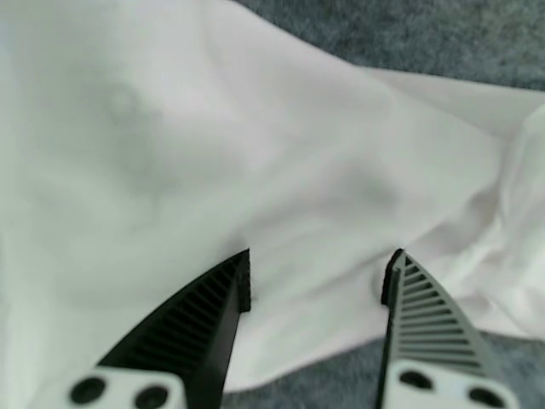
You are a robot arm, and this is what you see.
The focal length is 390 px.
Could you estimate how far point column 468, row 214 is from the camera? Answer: The camera is 0.149 meters from point column 468, row 214.
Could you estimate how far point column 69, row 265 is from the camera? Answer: The camera is 0.138 meters from point column 69, row 265.
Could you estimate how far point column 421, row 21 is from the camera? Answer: The camera is 0.154 meters from point column 421, row 21.
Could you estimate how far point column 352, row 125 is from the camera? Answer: The camera is 0.145 meters from point column 352, row 125.
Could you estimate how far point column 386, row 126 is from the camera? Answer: The camera is 0.147 meters from point column 386, row 126.
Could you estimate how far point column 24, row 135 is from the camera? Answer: The camera is 0.130 meters from point column 24, row 135.
